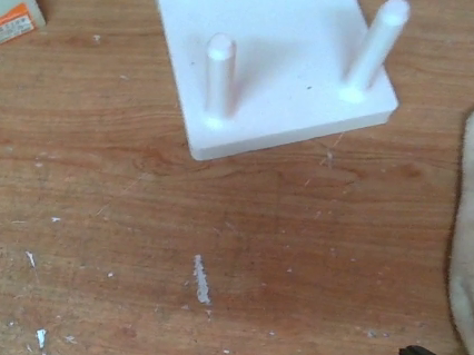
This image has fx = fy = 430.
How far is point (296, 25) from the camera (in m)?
0.262
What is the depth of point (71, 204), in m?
0.252
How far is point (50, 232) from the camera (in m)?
0.248
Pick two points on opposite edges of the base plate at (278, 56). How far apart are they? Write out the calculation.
True size ~ 12.9 cm
Edge pixels: (171, 59), (409, 11)
Apparent size = sqrt((409 - 171)**2 + (59 - 11)**2) = 243 px
